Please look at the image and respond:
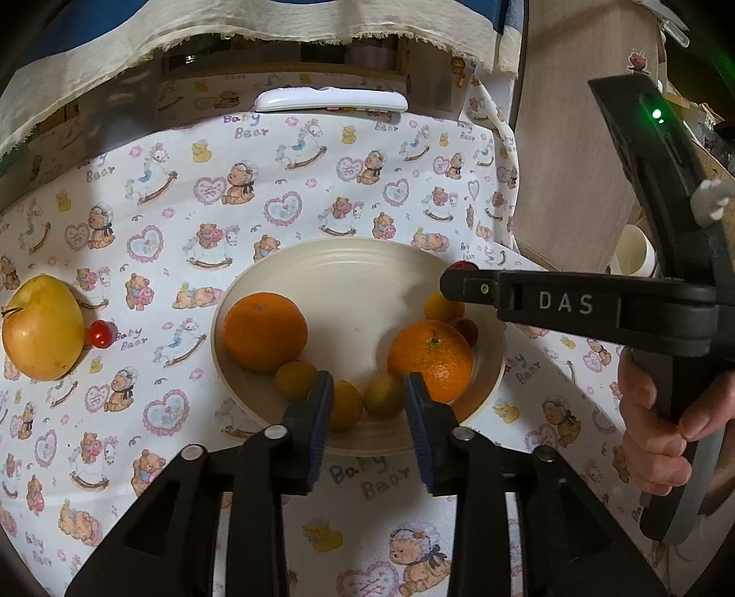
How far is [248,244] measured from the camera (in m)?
0.24

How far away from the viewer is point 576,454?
13.0cm

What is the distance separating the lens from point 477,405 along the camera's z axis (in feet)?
0.44

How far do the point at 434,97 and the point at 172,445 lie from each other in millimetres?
422

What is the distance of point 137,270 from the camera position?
0.19 metres

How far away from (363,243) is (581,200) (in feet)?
0.98

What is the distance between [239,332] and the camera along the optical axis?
144mm

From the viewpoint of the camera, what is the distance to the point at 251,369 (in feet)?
0.49

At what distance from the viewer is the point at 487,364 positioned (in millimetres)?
167

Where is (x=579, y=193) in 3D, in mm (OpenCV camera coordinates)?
(280, -149, 271)

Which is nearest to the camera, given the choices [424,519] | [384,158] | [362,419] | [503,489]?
[503,489]

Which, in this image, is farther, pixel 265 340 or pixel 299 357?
pixel 299 357

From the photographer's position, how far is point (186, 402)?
146 mm

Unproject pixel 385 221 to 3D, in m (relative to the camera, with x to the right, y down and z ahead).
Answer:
(0.022, -0.097, 0.311)

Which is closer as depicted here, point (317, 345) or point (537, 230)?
point (317, 345)

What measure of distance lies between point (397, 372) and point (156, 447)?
5.99 inches

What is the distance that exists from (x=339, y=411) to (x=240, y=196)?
0.633ft
